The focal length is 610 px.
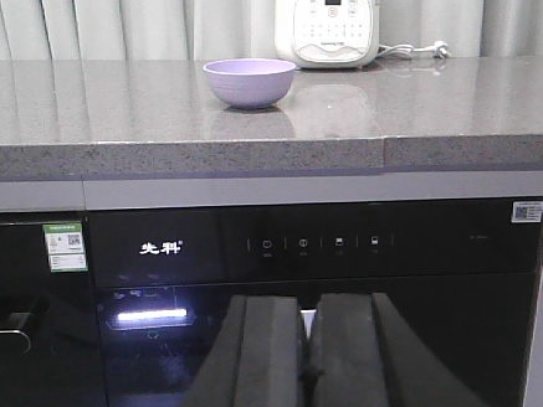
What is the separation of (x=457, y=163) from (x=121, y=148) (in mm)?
413

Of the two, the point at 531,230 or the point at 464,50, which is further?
the point at 464,50

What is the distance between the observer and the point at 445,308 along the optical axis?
0.849m

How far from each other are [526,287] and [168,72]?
0.747 m

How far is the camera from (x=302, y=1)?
111.6cm

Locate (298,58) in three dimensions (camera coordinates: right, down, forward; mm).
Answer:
(52, -276, 1160)

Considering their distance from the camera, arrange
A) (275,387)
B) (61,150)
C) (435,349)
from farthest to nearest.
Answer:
(435,349), (61,150), (275,387)

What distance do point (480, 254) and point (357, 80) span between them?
423 mm

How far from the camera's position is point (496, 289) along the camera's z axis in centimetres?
84.1

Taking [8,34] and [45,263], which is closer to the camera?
[45,263]

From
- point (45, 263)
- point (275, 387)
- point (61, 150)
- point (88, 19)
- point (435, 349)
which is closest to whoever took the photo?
point (275, 387)

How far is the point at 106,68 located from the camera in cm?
122.5

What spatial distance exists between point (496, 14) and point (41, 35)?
984mm

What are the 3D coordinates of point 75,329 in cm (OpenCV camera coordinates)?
(-25.6, 16.5, 83.7)

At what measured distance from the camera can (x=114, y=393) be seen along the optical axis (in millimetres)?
881

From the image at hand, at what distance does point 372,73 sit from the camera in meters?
1.152

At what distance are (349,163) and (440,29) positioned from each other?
71.8 centimetres

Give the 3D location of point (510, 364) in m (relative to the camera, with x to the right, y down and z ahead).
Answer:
(0.343, 0.232, 0.883)

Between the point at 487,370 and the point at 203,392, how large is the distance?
2.903 ft

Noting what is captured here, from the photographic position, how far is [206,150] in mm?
746

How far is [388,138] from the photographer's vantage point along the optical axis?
74.5cm

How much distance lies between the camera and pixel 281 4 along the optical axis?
1160 mm

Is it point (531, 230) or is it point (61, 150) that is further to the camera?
point (531, 230)
